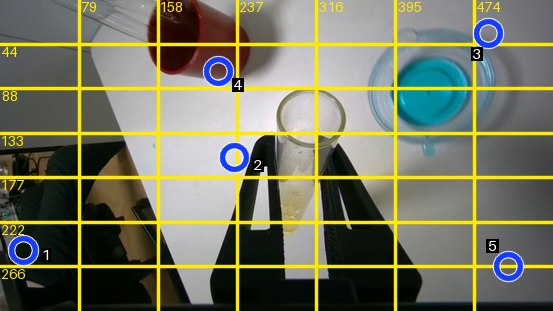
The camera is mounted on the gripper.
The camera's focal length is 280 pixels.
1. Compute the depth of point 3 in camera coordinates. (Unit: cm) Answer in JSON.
{"value_cm": 23.3}
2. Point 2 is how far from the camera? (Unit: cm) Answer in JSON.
{"value_cm": 37.5}
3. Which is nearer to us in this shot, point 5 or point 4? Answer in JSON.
{"value": "point 5"}
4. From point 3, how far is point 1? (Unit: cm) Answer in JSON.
{"value_cm": 143.7}
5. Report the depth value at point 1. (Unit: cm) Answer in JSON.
{"value_cm": 102.2}
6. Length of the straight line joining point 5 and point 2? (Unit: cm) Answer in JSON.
{"value_cm": 30.2}
